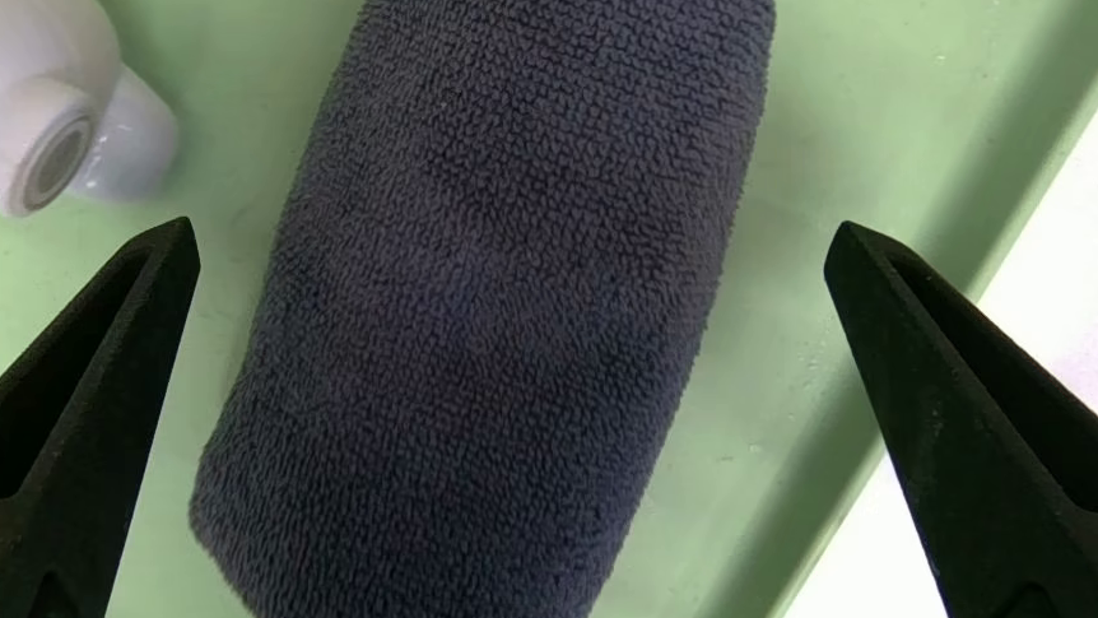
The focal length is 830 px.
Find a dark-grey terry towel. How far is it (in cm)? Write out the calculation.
Position in the image: (433, 447)
Edges: (290, 197), (698, 338)
Size in pixels = sqrt((698 - 290)**2 + (338 - 197)**2) = 432 px
Actual size ~ 6.1 cm
Depth = focal length * actual size / size in pixels = 830 * 6.1 / 432 = 11.7 cm
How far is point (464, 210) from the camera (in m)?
0.104
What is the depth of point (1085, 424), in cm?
8.0
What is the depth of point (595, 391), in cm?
10.8
